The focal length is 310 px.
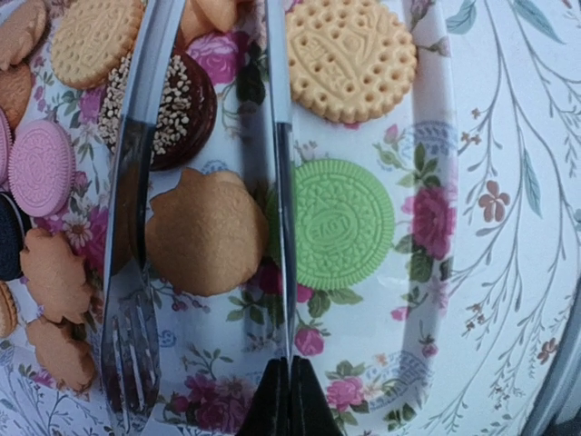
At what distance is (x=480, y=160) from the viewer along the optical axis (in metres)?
0.103

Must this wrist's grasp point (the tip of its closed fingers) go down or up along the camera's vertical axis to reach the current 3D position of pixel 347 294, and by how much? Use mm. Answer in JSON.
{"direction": "up", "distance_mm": 22}

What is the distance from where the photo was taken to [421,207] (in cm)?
10.2

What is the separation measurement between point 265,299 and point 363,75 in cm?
8.6

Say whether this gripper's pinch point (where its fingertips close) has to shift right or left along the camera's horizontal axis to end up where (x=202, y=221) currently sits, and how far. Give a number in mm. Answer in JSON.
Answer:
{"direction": "left", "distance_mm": 27}

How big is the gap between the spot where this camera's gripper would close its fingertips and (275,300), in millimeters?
28

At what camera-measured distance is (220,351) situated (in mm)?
119

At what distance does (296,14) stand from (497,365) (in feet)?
0.569

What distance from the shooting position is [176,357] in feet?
0.397

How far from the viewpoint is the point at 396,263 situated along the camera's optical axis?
4.30 inches

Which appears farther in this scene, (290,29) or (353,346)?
(353,346)

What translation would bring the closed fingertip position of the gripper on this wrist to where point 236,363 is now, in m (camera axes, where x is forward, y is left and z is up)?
(0.025, 0.022, -0.011)

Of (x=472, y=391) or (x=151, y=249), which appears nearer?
(x=151, y=249)

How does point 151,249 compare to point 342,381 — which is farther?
point 342,381

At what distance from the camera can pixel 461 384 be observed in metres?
0.116

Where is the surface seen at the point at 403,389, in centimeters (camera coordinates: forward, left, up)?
(11.0, -4.9, -7.4)

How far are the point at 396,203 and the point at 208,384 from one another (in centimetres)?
11.1

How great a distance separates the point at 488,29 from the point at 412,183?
7.8cm

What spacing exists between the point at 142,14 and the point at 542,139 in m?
0.173

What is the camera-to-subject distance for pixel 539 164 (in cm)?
10.1

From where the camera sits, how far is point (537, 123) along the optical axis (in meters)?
0.099

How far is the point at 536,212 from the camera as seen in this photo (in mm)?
104

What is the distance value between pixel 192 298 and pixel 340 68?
100 millimetres

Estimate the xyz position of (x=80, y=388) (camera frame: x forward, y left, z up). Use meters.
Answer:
(0.117, 0.107, -0.090)

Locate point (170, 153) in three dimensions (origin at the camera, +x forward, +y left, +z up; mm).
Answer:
(92, 37, 19)
